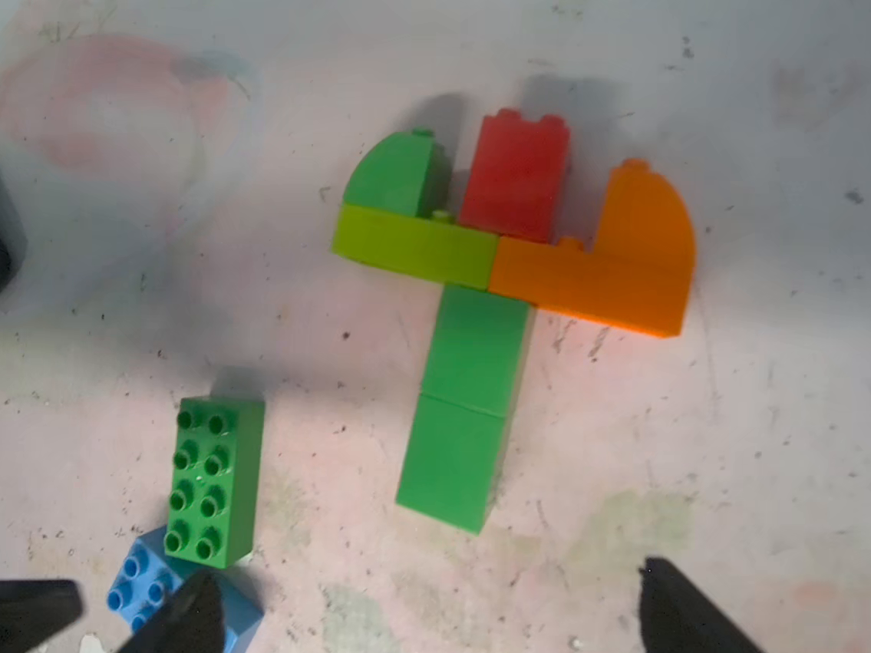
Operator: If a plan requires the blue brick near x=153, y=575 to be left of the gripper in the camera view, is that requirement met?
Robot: yes
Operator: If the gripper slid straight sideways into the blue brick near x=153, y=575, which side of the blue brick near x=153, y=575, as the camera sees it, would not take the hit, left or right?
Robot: left
